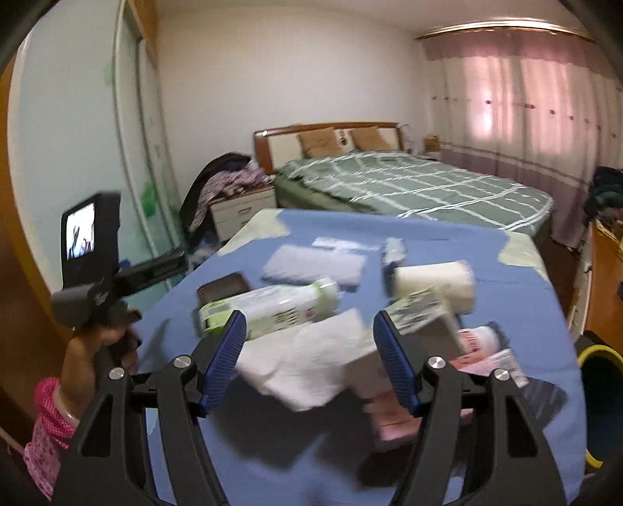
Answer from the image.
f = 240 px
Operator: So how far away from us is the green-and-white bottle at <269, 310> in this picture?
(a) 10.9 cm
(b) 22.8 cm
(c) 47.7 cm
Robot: b
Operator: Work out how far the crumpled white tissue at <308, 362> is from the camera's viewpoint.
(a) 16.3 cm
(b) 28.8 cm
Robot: a
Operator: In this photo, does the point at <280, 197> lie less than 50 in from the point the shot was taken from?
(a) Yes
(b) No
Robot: b
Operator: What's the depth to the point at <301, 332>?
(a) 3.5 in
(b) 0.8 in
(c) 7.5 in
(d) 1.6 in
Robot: c
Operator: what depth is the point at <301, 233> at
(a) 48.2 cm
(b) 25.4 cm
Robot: a
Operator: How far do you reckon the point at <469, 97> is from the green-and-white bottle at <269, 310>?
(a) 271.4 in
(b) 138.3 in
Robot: b
